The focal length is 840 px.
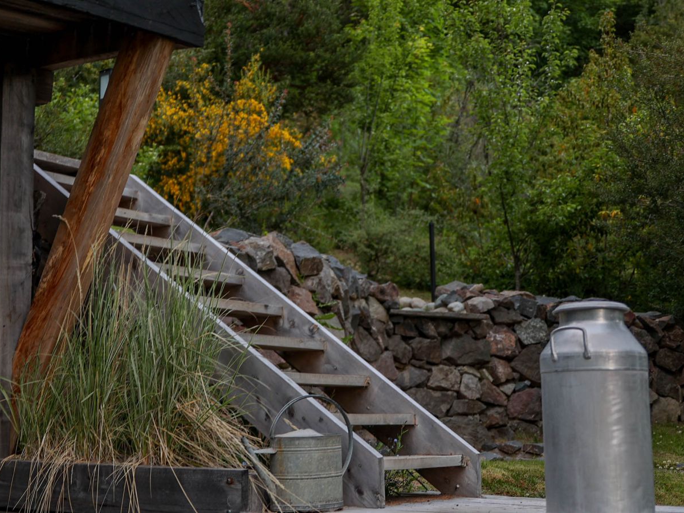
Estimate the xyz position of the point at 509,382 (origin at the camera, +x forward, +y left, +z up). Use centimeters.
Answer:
(914, -183, -138)

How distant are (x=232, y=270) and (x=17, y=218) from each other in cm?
145

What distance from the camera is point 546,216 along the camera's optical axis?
10.8m

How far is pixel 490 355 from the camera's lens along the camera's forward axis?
9.04 metres

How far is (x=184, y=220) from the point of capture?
5.67 meters

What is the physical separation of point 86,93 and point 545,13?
1411 centimetres

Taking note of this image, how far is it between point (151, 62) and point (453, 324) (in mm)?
5623

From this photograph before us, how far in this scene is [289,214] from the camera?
1032 cm

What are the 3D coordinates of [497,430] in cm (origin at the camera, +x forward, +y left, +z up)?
(897, -167, -186)

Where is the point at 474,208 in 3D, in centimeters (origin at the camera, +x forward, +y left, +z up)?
(1289, -204, 74)

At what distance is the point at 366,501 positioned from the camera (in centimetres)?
385

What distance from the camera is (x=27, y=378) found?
4.12m

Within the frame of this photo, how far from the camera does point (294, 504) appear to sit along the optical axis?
11.9 feet

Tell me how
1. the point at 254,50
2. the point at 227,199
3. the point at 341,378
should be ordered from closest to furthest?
the point at 341,378 → the point at 227,199 → the point at 254,50

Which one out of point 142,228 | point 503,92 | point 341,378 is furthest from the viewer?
point 503,92

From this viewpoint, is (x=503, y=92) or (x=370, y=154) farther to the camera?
(x=370, y=154)

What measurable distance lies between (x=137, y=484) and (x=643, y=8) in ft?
64.4

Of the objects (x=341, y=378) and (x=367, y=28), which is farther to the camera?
(x=367, y=28)

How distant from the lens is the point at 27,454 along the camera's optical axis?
3932 millimetres

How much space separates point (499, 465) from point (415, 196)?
979 cm

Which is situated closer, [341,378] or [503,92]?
[341,378]

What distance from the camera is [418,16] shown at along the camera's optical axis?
18.3 m

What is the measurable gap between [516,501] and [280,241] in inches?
136
